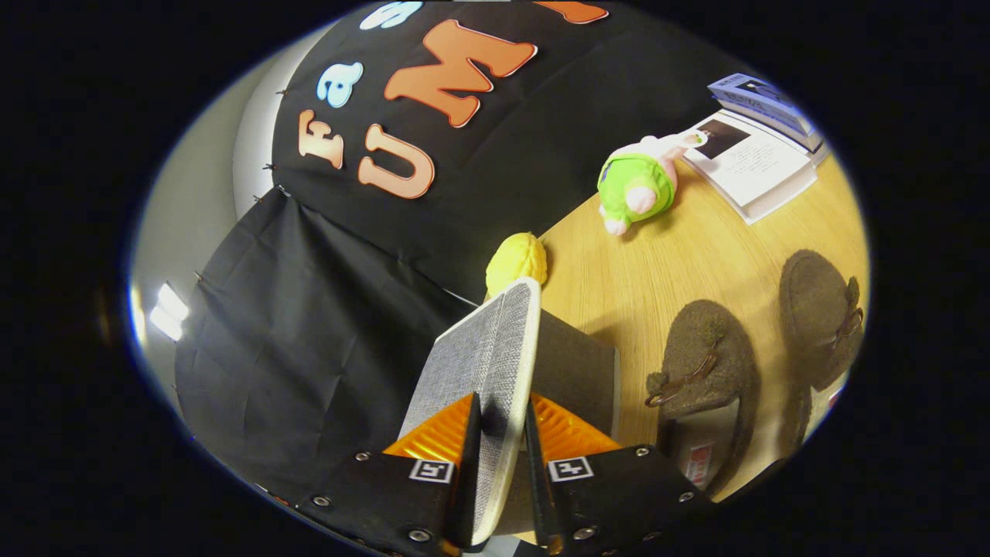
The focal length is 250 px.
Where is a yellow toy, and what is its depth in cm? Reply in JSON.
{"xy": [517, 262], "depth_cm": 51.0}
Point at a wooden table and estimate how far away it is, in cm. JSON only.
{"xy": [619, 271], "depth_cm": 36.3}
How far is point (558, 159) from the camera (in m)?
0.583
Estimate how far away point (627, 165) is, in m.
0.275
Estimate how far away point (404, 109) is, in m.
0.516
